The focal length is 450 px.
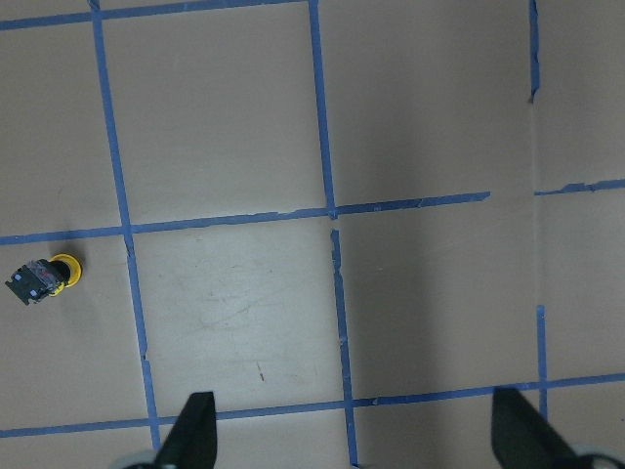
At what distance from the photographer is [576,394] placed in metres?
0.560

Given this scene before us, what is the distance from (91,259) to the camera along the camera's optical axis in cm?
53.0

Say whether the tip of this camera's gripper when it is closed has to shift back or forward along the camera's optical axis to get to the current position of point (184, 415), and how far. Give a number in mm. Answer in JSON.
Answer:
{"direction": "back", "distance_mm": 32}

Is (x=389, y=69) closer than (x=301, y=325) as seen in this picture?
Yes

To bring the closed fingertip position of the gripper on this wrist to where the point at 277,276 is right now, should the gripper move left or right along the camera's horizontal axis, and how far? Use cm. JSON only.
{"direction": "left", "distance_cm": 5.7}

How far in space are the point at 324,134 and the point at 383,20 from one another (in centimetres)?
14.0

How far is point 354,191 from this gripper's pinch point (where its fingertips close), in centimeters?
38.1

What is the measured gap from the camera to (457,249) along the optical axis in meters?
0.534

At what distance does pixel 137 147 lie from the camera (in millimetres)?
514

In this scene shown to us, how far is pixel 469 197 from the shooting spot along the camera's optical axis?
0.527m

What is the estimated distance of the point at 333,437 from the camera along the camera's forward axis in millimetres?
563

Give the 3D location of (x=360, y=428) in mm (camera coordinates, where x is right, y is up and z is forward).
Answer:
(56, -238, 562)

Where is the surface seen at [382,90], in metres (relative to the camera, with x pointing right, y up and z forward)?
(0.075, 0.164, 0.510)

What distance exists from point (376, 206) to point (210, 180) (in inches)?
7.63

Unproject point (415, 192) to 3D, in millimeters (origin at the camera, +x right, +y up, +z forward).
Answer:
(116, 50, 525)

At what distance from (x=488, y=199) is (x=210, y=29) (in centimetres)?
36.8

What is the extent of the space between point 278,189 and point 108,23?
0.258m

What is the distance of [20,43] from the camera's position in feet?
1.632

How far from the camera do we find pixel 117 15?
49.5 centimetres

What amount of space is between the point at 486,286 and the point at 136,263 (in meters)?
0.416

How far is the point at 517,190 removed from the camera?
52.6 cm

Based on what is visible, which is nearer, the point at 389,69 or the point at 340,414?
the point at 389,69

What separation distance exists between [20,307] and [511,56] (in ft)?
2.093

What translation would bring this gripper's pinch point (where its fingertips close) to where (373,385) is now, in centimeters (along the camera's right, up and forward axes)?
(5.9, -12.5, 39.4)
